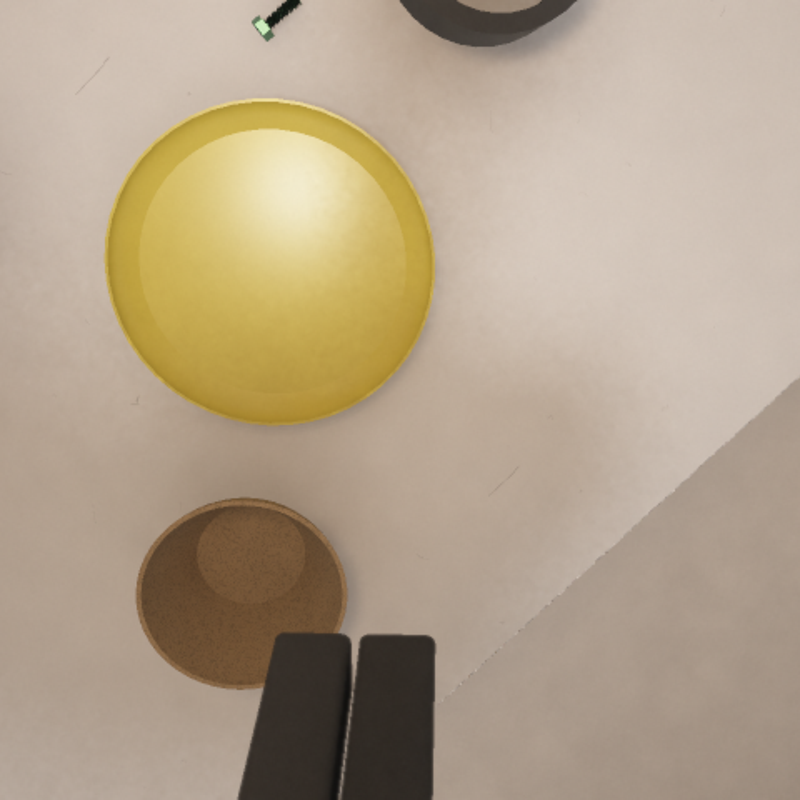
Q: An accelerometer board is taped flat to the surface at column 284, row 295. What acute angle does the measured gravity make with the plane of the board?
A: 90 degrees
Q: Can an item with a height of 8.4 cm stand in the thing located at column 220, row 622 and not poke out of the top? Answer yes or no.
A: no
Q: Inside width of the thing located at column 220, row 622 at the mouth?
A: 9.2 cm
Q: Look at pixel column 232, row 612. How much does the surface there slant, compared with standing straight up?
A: 26 degrees
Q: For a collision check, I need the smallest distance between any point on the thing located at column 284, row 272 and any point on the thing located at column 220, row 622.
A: 3.5 cm
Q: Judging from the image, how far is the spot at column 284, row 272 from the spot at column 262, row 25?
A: 10.9 cm
